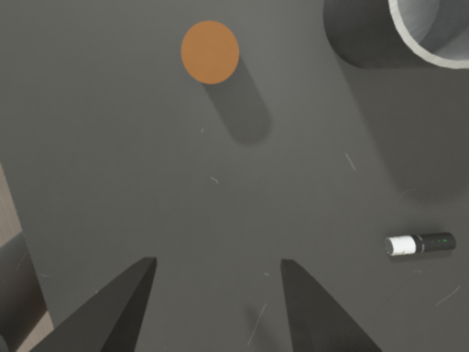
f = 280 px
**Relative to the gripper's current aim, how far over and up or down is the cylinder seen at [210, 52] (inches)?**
0.2 in left, 4.0 in up

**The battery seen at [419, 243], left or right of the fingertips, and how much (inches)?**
6.2 in right

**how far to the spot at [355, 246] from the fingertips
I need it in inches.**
5.8 in

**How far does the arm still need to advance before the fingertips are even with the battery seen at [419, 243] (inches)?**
2.7 in

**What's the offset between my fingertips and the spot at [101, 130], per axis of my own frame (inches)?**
3.5 in left, 2.0 in up, 3.2 in forward

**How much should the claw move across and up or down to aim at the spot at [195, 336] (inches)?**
1.2 in left, 6.2 in down

